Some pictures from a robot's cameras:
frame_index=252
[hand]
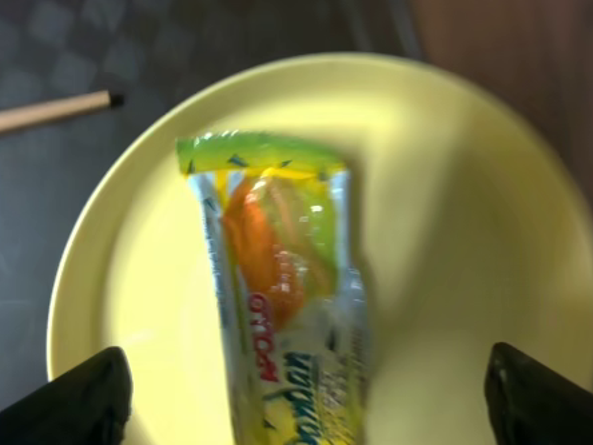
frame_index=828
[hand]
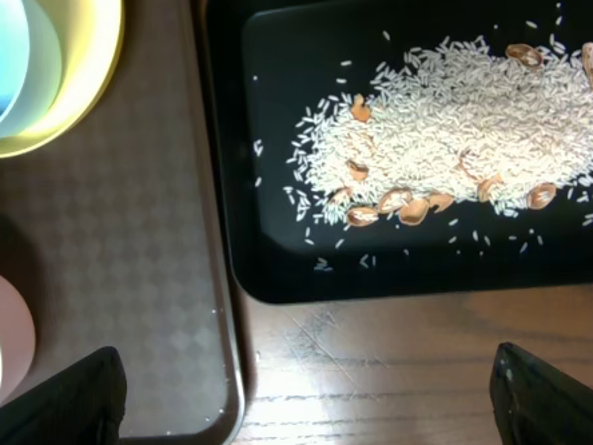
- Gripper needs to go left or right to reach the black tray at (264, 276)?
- Left
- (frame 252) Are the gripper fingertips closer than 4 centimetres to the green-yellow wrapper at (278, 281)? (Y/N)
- N
